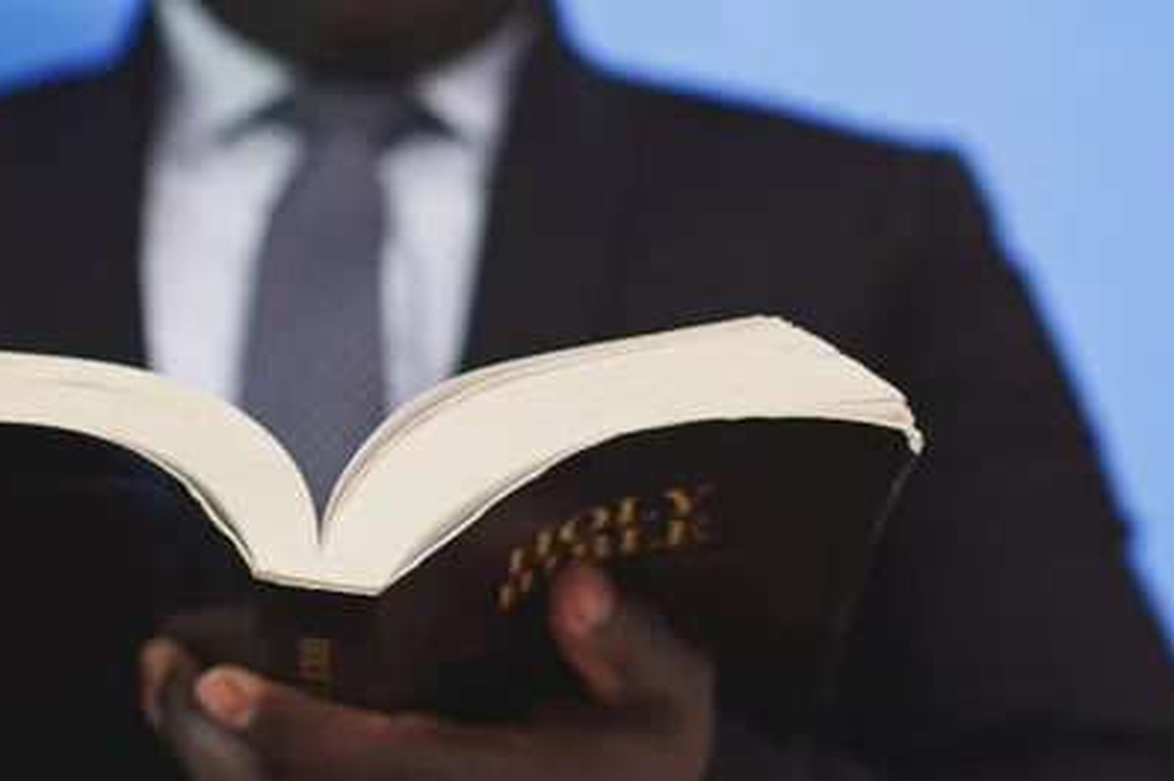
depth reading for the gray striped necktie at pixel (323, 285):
29.7 inches
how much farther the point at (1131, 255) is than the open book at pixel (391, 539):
18.8 inches
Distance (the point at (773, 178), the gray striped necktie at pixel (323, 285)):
6.2 inches
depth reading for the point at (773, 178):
31.4 inches
